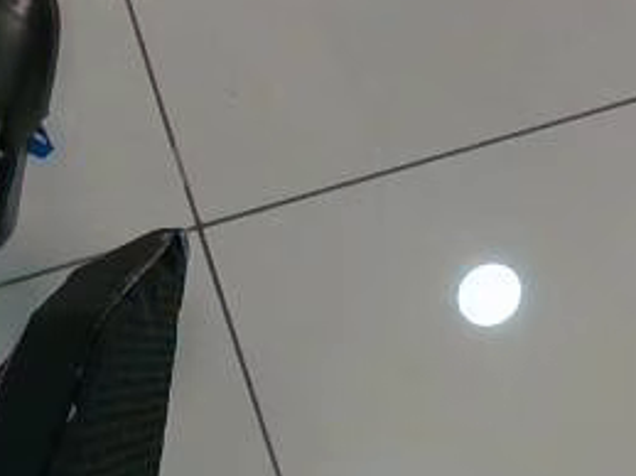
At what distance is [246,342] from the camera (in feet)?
2.44

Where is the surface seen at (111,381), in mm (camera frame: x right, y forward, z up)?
(-18, 91, -12)

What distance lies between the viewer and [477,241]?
74.1cm

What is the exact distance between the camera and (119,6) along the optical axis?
0.66m

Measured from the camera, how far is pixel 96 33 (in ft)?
2.17

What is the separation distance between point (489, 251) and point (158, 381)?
657 millimetres

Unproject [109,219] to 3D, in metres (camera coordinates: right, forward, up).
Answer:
(-0.143, 0.701, 0.014)

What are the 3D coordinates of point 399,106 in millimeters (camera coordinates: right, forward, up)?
(58, 697, 94)

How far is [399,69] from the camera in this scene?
689mm

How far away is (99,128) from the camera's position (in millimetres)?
680

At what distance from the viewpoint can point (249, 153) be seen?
2.283 feet

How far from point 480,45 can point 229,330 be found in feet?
0.90

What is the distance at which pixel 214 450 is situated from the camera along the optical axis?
772 millimetres

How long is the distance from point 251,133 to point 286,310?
13.5 cm

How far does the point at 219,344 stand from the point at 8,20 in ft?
0.90

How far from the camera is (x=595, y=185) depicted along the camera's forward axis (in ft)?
2.43
